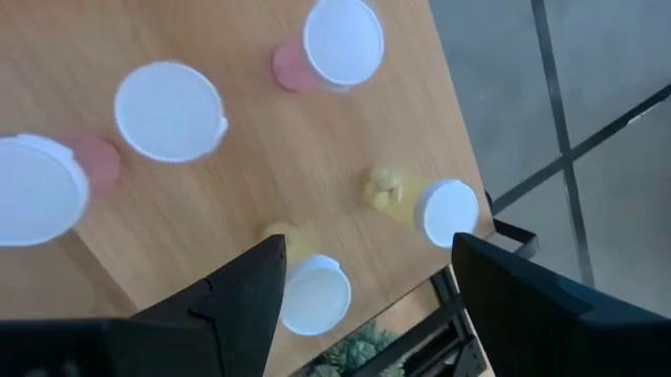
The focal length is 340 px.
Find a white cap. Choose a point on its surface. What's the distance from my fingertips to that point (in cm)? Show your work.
Where the fingertips would meet: pixel (375, 248), depth ≈ 10.9 cm
White cap: pixel (45, 182), depth ≈ 8.2 cm
Forward = object depth - fingertip depth = 8.2 - 10.9 = -2.7 cm
Right of the fingertips ≈ -8.3 cm
Down from the fingertips ≈ -2.1 cm
Distance = sqrt(forward^2 + right^2 + down^2) = sqrt((-2.7)^2 + (-8.3)^2 + (-2.1)^2) = 9.0 cm
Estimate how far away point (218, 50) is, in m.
0.144
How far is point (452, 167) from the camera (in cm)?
20.4
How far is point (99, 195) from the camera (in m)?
0.138
